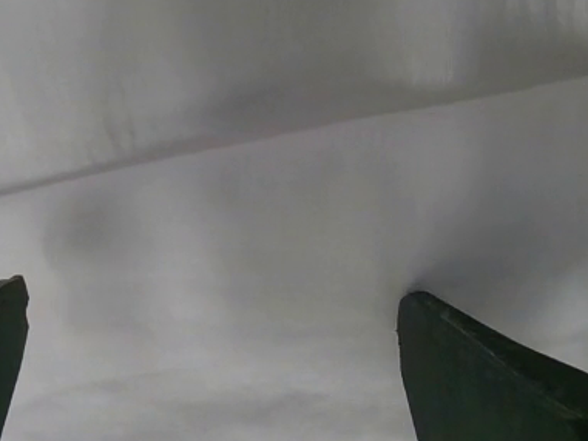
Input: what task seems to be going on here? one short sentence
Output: The exact task isn't clear, but the gripper is close to a pale grey surface with nothing visibly held.
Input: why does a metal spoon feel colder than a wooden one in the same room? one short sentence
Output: Metal conducts heat away from your hand faster than wood does.
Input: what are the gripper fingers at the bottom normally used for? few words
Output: grasping and holding objects
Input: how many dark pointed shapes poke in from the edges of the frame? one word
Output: Two
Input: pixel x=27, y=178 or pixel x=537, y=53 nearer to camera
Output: pixel x=537, y=53
